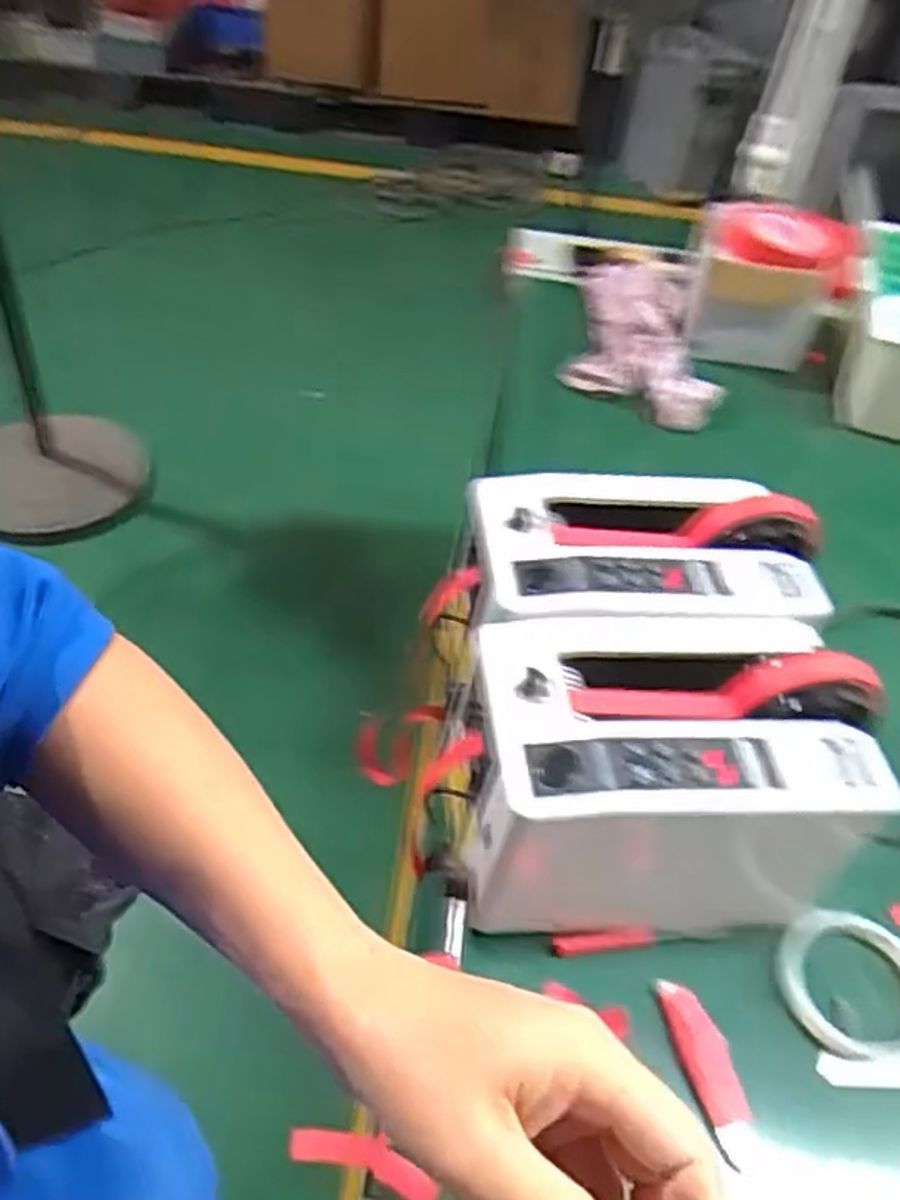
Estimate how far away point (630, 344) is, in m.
1.009
